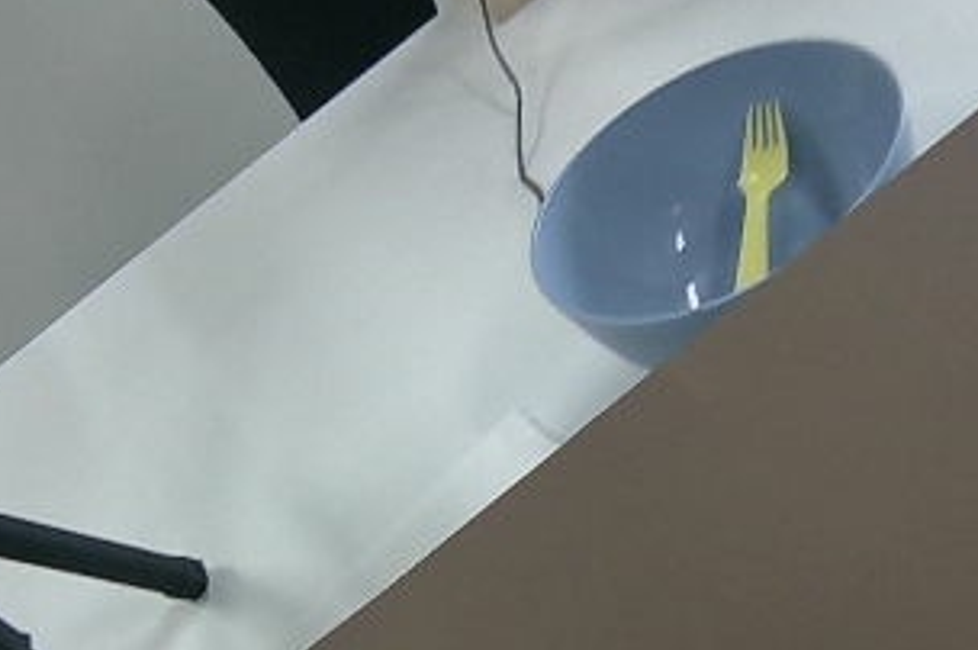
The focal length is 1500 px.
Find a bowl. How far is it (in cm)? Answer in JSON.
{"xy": [635, 242], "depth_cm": 77.3}
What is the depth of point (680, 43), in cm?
98.9
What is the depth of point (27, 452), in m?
1.091
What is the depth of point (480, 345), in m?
0.887
